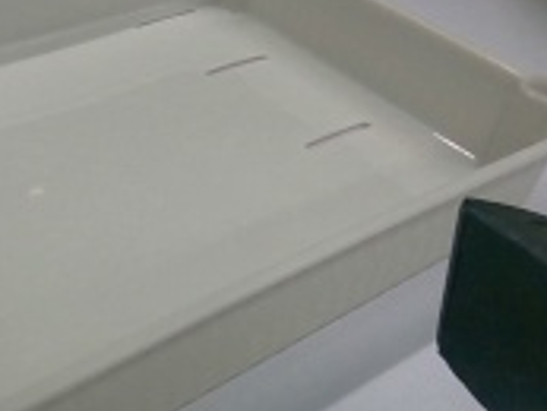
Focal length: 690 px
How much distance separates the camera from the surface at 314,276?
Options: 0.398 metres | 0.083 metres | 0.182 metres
0.182 metres
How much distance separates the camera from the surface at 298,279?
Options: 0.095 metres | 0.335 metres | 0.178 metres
0.178 metres
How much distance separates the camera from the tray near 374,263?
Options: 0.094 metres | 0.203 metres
0.203 metres
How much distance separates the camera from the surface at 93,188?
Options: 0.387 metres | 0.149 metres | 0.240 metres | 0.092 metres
0.240 metres
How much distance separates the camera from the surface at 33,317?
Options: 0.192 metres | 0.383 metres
0.192 metres
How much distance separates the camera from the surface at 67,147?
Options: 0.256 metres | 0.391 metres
0.256 metres
